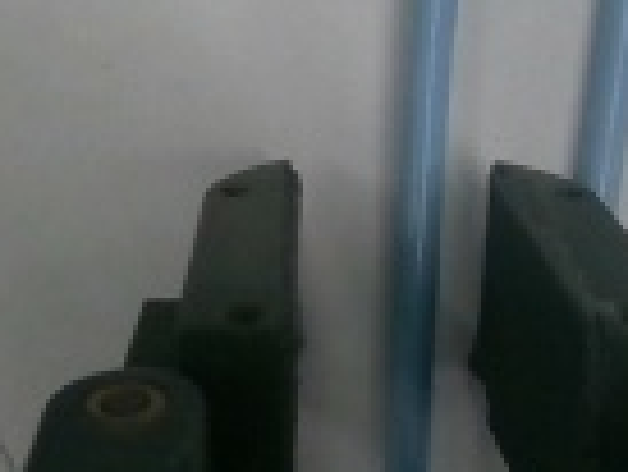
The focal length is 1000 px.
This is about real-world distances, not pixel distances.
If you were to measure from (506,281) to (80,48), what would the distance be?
0.055 metres

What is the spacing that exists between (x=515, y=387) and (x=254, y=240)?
2.6cm

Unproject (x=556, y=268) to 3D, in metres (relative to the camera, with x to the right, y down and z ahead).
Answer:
(0.018, 0.002, 0.076)

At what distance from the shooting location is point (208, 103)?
4.34 inches

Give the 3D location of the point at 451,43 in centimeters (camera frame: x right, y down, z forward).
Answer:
(1.5, -2.1, 11.0)

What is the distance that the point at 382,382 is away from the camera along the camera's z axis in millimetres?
111

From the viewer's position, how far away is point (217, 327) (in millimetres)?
70

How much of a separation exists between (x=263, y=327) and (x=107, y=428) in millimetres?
13

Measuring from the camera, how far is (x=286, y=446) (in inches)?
2.86

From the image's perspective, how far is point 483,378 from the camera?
108 millimetres

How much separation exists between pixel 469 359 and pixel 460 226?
1.5 centimetres

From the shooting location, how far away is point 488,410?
0.111 metres

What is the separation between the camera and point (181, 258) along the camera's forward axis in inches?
4.36

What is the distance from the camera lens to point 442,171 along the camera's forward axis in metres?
0.111

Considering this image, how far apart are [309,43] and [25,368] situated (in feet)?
0.157

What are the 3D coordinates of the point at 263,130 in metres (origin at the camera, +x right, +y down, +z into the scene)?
(-0.006, -0.012, 0.110)

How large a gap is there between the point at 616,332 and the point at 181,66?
0.060 m

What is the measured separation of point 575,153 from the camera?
0.111m
